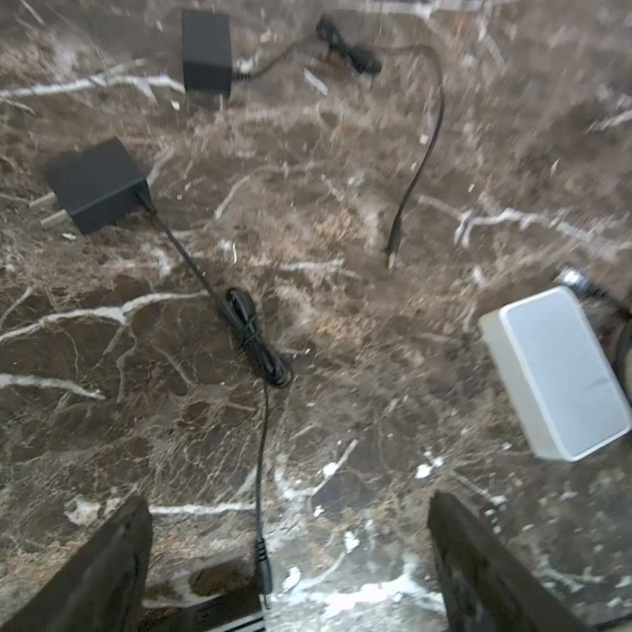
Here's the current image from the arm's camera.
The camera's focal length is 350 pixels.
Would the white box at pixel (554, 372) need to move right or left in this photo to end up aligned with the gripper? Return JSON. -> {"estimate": "left"}
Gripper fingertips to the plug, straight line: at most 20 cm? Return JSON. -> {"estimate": true}
